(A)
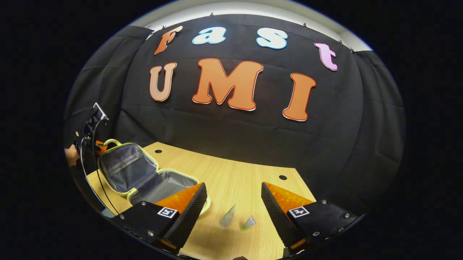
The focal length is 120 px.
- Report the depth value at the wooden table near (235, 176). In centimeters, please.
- Maybe 62 centimetres.
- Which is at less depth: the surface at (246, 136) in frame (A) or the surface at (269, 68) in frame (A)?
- That's the surface at (269, 68) in frame (A).
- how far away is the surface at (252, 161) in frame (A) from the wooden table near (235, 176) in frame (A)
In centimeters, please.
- I'd say 19 centimetres.
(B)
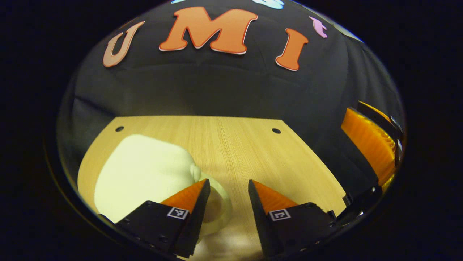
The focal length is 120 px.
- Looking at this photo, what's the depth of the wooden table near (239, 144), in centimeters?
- Maybe 42 centimetres.
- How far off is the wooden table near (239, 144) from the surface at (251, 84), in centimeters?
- They're about 31 centimetres apart.
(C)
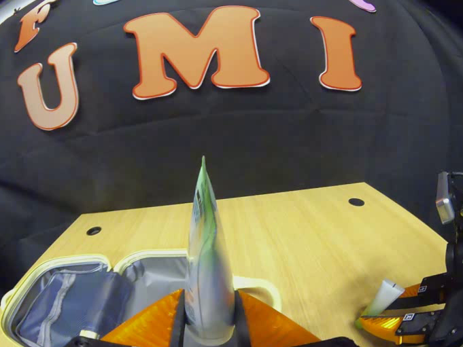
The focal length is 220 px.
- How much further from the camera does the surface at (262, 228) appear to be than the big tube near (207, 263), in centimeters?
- by 41 centimetres
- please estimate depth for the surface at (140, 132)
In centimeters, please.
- Its depth is about 55 centimetres.
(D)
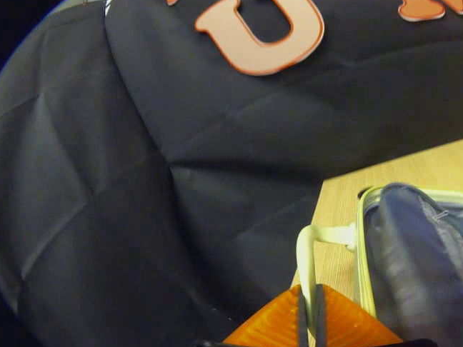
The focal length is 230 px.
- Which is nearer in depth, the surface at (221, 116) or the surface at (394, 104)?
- The surface at (394, 104), it seems.
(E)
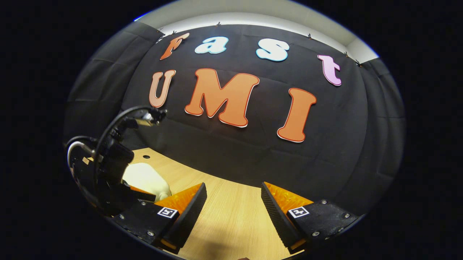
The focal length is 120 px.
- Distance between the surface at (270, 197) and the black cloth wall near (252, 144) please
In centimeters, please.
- Around 51 centimetres, point to point.
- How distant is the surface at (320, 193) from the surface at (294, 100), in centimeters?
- roughly 71 centimetres
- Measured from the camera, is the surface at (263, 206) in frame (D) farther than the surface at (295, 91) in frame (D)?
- Yes
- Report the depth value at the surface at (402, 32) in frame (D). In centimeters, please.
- It's roughly 29 centimetres from the lens.
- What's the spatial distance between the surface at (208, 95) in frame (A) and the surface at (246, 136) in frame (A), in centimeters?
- Just about 34 centimetres.
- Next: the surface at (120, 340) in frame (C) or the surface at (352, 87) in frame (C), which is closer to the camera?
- The closer one is the surface at (120, 340) in frame (C).
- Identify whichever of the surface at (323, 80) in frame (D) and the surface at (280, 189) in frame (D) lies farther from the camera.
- It's the surface at (280, 189) in frame (D).
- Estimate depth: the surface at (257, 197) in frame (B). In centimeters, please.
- Its depth is about 9 centimetres.
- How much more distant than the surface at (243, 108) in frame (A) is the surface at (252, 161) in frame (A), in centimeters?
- 15 centimetres farther.
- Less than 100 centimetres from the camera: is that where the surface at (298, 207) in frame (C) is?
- Yes
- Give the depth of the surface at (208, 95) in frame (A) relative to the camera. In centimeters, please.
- I'd say 58 centimetres.
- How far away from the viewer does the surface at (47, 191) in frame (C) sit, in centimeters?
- About 58 centimetres from the camera.
